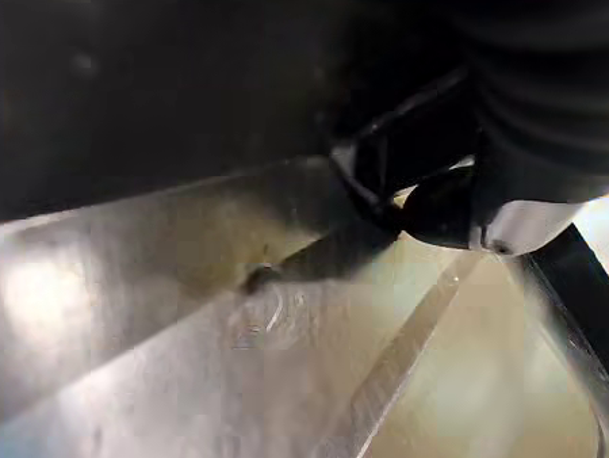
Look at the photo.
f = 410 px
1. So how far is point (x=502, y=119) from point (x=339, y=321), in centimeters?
5.8 centimeters
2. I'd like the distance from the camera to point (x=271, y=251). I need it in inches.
4.2 inches
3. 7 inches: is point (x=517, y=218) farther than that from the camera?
no
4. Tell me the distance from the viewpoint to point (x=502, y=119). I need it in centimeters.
7.8 centimeters
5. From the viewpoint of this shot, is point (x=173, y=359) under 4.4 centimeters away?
no
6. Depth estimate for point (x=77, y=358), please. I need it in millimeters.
73 millimeters
